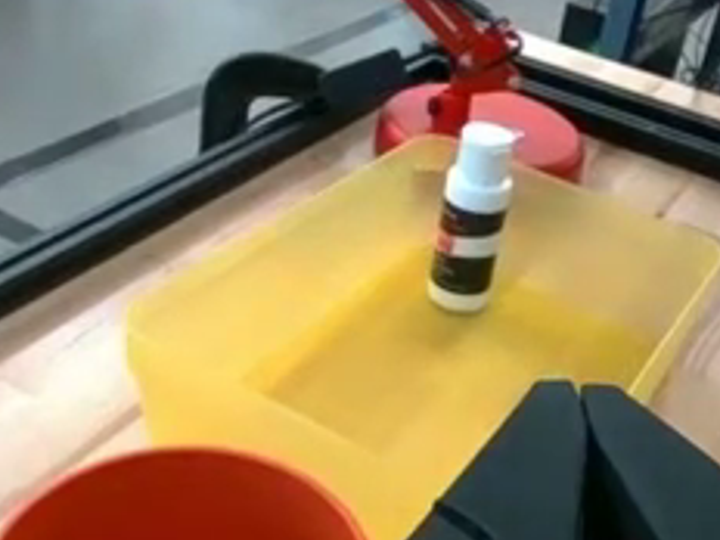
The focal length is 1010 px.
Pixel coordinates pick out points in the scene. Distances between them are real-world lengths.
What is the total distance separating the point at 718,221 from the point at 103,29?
2.710 m

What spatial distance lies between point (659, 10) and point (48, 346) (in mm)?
1853

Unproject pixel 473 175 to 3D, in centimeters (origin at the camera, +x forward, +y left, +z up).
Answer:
(49.9, -5.8, 4.7)

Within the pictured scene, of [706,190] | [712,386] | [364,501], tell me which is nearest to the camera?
[364,501]

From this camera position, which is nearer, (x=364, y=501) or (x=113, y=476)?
(x=113, y=476)

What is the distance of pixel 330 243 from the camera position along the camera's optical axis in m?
0.522

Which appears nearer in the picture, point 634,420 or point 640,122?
point 634,420

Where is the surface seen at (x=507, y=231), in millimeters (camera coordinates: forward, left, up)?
(572, -86, 22)

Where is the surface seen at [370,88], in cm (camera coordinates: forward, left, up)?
(71.7, -1.0, 12.8)

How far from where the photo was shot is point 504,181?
0.507 meters

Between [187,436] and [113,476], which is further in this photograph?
[187,436]

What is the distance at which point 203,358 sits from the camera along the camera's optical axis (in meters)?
0.454

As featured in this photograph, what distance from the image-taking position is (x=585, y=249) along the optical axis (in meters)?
0.549

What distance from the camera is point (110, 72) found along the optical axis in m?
2.842

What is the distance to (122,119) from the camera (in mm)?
2617

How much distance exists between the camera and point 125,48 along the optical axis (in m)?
3.007

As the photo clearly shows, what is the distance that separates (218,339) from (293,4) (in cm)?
321.2

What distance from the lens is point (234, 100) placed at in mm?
707

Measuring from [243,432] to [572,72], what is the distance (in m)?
0.557

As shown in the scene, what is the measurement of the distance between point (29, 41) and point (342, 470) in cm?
284.8

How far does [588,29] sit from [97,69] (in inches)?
53.60

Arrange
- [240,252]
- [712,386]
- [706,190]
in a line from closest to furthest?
[240,252]
[712,386]
[706,190]

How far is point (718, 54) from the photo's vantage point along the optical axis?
2.714 m
